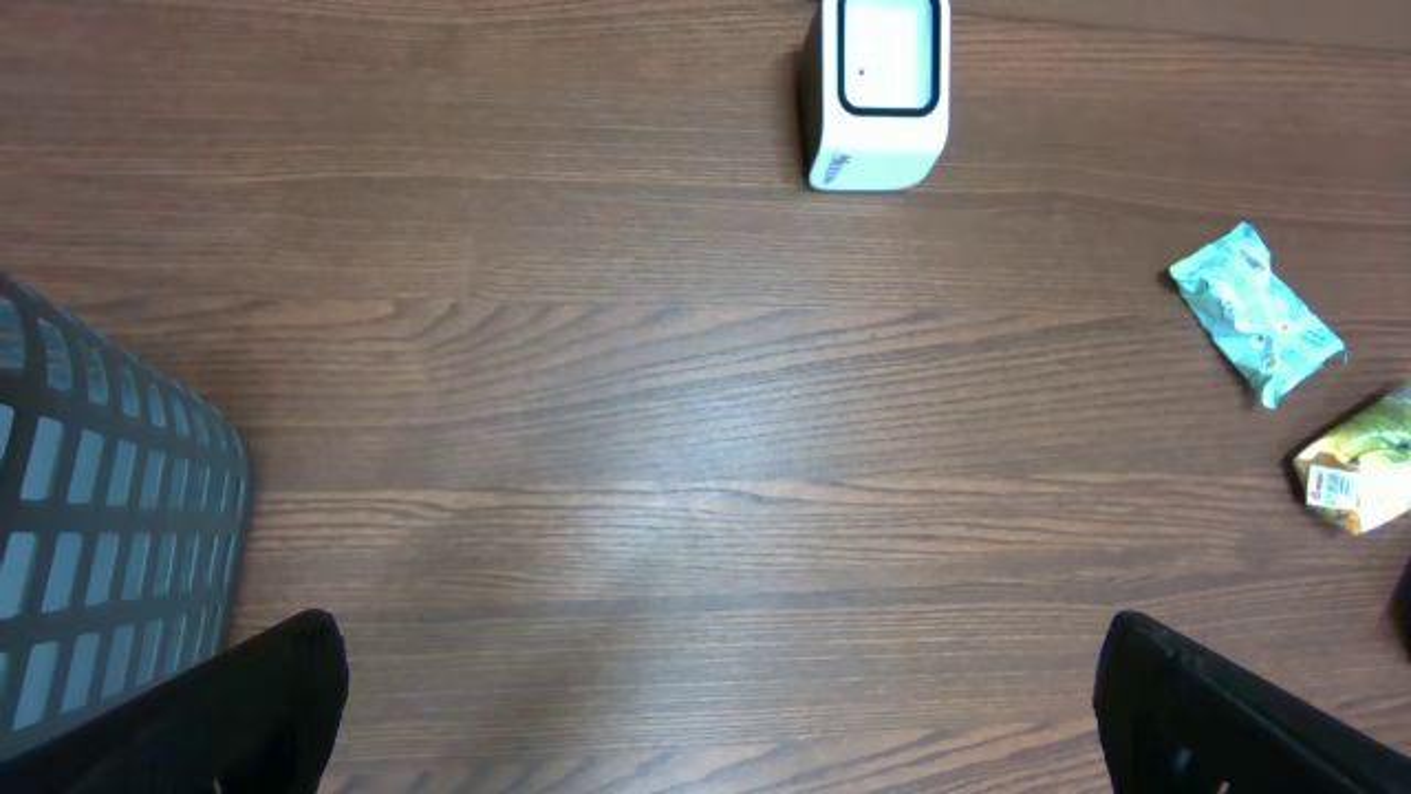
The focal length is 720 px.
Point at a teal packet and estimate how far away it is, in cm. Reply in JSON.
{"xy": [1271, 334], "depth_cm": 53.0}
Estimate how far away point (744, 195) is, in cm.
51.8
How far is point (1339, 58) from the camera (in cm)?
63.1
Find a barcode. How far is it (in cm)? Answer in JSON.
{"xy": [1330, 484], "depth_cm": 51.3}
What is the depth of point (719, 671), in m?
0.451
